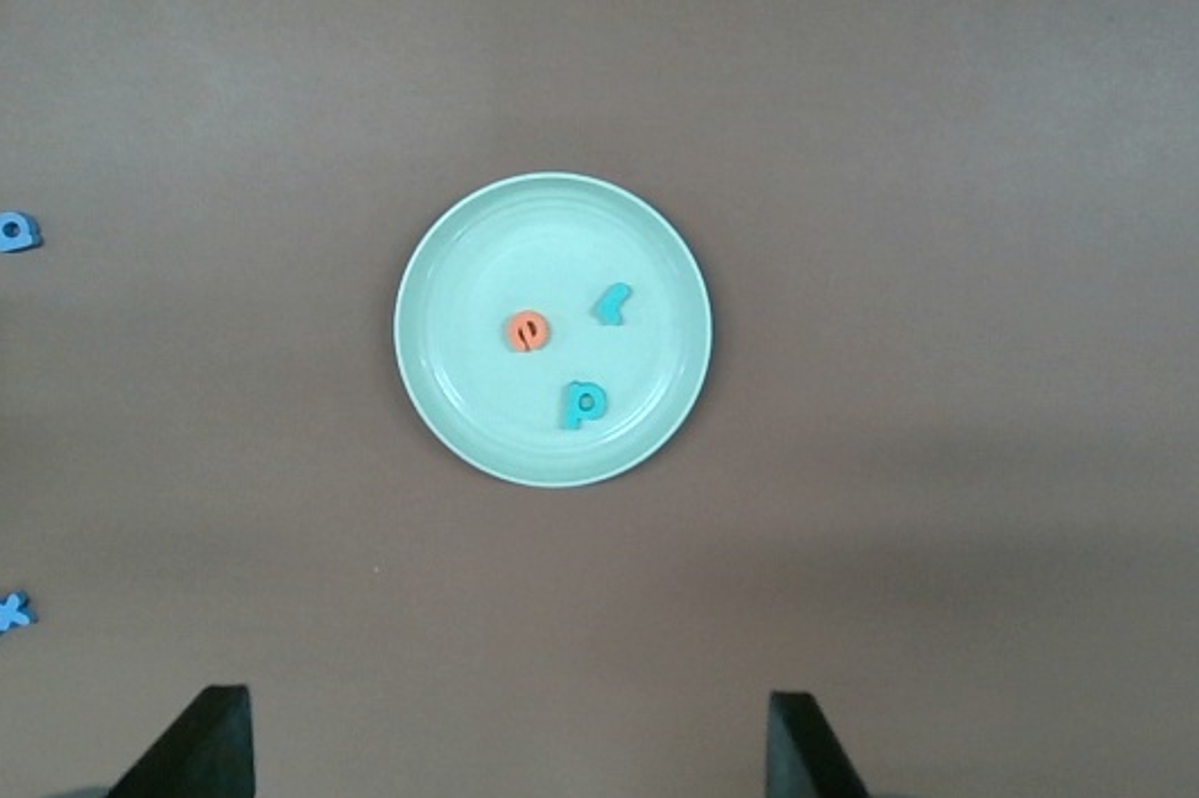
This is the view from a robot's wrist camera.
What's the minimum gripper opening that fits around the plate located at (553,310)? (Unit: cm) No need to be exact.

20

